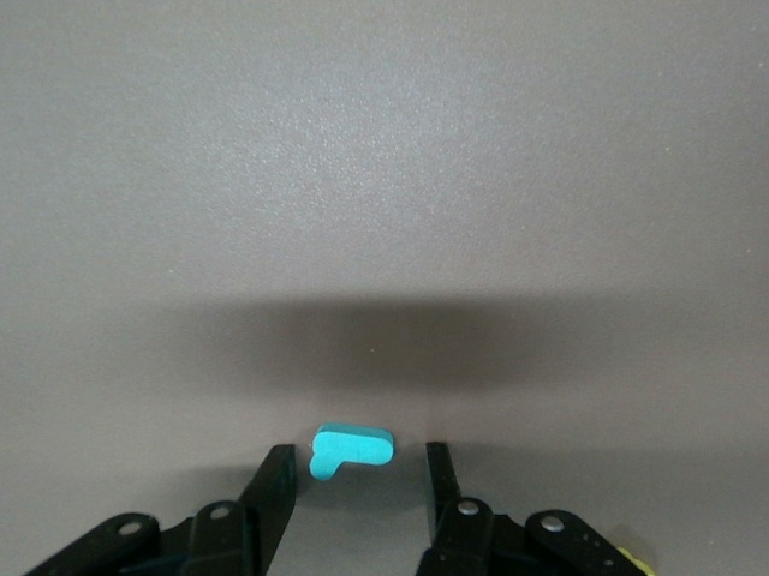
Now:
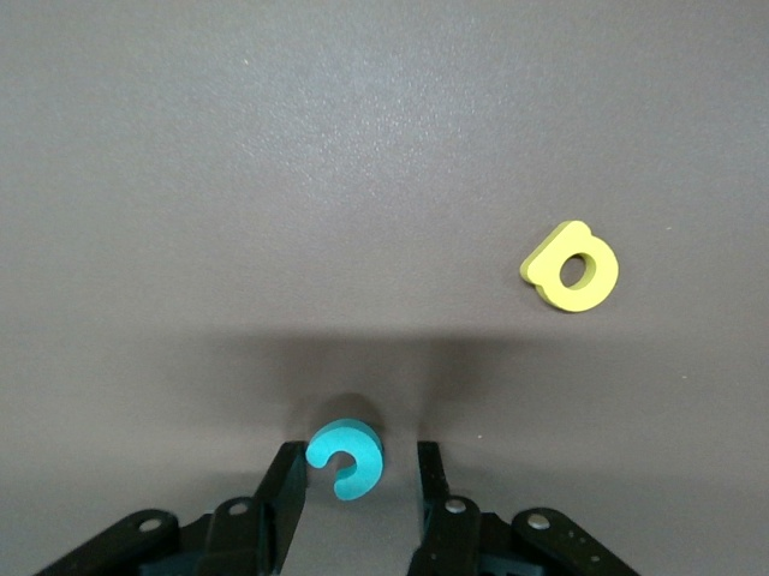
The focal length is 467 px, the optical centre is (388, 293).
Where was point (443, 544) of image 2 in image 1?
on the gripper
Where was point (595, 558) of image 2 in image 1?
on the gripper
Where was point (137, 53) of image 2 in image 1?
[209, 459]
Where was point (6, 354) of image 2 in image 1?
out of view
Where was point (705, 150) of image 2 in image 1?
[737, 486]
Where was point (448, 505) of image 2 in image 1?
on the gripper
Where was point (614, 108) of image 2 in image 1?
[650, 460]
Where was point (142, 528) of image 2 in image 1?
on the gripper
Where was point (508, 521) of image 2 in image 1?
on the gripper
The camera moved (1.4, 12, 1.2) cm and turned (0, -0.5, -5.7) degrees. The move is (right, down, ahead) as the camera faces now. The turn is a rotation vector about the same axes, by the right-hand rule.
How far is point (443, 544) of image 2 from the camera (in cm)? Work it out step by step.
In image 1: it moves with the camera, so can't triangulate
Depth: about 9.5 cm
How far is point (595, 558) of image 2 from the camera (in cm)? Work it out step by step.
In image 1: it moves with the camera, so can't triangulate
Depth: about 9.5 cm
